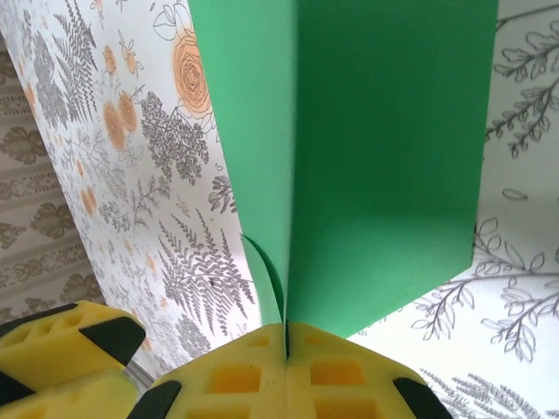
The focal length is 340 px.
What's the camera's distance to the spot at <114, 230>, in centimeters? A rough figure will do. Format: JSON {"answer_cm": 40}
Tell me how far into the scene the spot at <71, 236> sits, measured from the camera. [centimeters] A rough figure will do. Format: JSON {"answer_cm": 63}
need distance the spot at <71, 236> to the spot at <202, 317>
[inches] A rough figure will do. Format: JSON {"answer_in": 19}
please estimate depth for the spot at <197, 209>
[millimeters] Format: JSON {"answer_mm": 222}
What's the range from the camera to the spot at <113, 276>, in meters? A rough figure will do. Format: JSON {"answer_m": 0.48}
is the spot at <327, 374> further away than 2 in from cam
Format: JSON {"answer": true}
